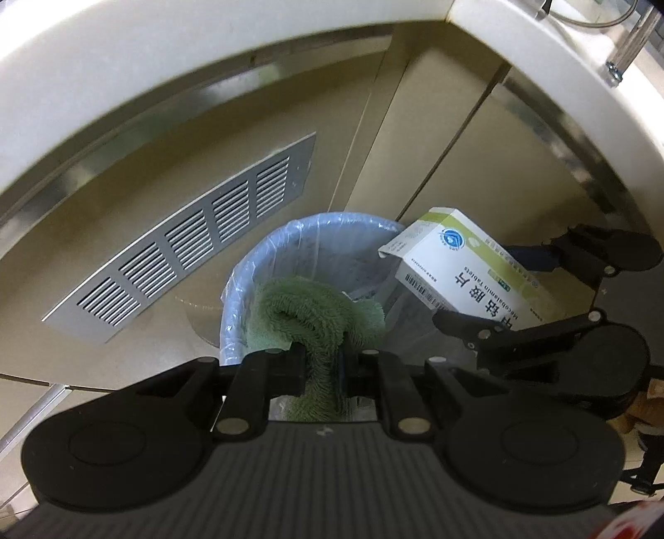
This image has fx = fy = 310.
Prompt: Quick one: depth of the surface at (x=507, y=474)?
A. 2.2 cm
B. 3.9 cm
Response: B.

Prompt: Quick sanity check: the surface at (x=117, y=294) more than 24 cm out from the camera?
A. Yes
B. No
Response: B.

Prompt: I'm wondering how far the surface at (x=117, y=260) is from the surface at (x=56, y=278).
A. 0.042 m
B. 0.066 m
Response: A.

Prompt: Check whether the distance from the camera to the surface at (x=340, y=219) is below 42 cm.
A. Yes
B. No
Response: A.

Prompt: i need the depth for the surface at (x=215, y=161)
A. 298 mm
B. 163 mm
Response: B.

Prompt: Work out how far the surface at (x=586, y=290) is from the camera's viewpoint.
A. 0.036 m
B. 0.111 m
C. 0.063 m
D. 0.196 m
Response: D.

